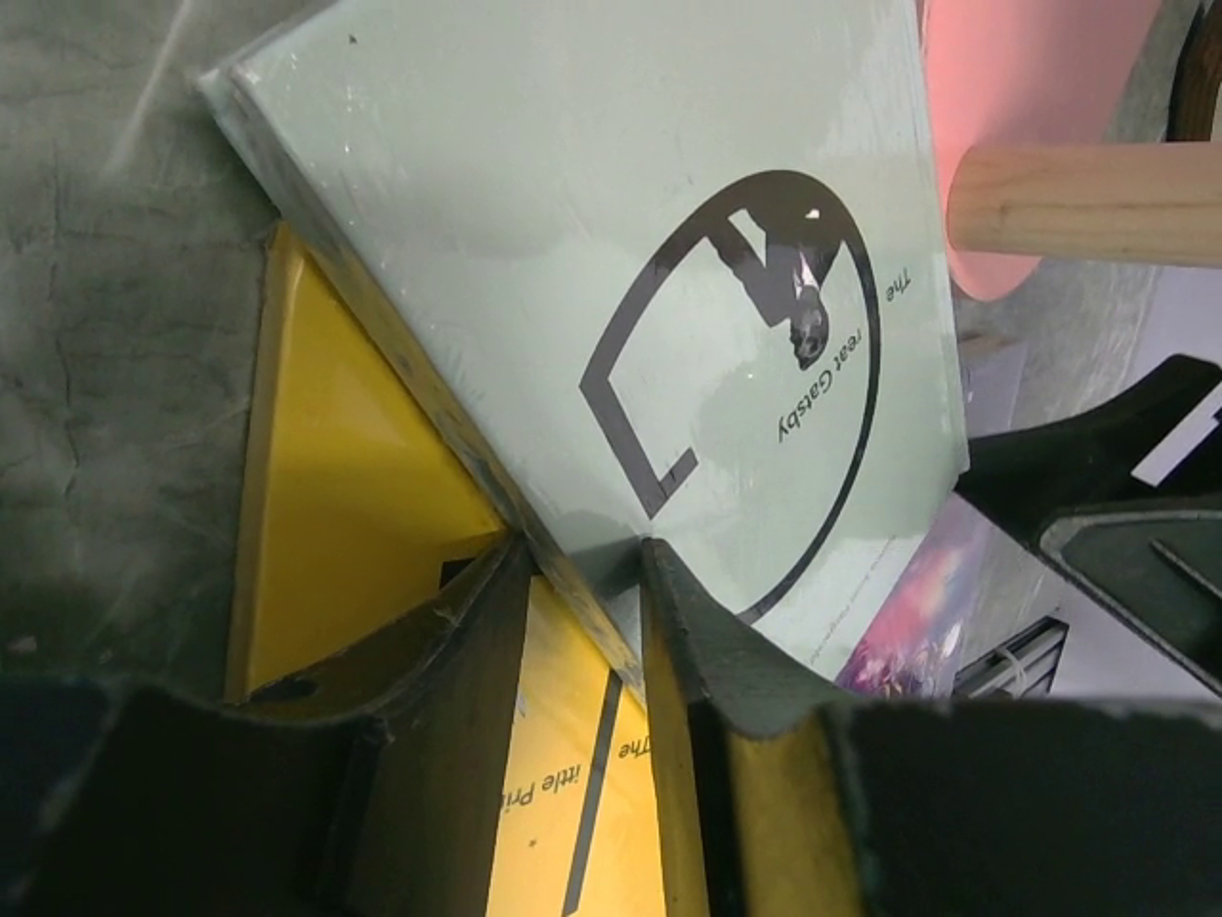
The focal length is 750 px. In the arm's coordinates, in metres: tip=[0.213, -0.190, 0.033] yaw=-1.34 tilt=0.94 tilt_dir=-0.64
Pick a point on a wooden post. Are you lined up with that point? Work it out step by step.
Wooden post: at (1142, 201)
Spot straight below the gripper: (578, 552)
Error right in the image ≈ 0.142 m
Error up in the image ≈ 0.068 m
Image right, in the arm's axes = (cos(yaw), sin(yaw)) = (cos(-1.34), sin(-1.34)) = (0.229, -0.973)
Image up, in the arm's axes = (-sin(yaw), cos(yaw)) = (0.973, 0.229)
Move = error right × image right + error up × image up = 0.142 × (0.229, -0.973) + 0.068 × (0.973, 0.229) = (0.099, -0.123) m
New position = tip + move = (0.213, -0.190) + (0.099, -0.123) = (0.312, -0.313) m
Length of the move = √(0.099² + (-0.123)²) = 0.158 m
Lined up (within 0.02 m)? 0.158 ≥ 0.02, so no
